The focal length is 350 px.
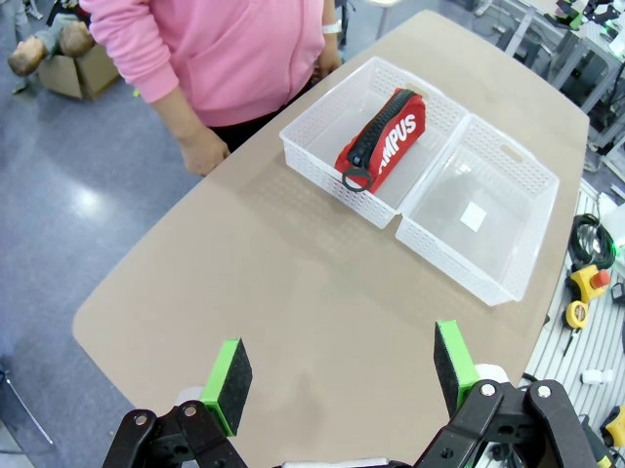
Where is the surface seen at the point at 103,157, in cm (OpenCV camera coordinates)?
(-112.2, -43.8, 162.1)

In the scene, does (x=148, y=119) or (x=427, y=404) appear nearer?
(x=427, y=404)

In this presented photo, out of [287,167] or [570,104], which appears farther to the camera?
[570,104]

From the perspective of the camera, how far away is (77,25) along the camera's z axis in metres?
1.28

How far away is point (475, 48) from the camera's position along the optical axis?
82.3cm

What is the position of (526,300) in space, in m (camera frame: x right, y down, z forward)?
(0.361, 0.104, 0.520)

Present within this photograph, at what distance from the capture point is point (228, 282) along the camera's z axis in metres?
0.48

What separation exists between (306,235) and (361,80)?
1.076ft

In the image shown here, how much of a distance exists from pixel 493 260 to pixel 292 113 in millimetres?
445

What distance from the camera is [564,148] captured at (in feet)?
2.29

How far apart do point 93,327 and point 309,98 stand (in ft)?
1.81

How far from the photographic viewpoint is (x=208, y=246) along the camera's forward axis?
50.4 cm

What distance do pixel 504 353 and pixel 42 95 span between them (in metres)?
2.84

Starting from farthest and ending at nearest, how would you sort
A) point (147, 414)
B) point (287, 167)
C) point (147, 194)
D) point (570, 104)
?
point (147, 194) → point (570, 104) → point (287, 167) → point (147, 414)

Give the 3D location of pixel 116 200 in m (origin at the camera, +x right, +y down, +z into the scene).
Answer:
(-0.953, -0.190, 1.526)

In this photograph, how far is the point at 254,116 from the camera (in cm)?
73.8

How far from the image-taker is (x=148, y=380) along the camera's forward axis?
0.41 meters

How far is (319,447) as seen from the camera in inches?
15.87

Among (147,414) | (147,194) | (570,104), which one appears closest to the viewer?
(147,414)

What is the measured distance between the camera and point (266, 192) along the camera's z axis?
21.72 inches

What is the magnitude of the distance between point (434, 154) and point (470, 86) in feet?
0.92

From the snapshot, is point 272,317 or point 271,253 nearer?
point 272,317

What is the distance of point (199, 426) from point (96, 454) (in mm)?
1505
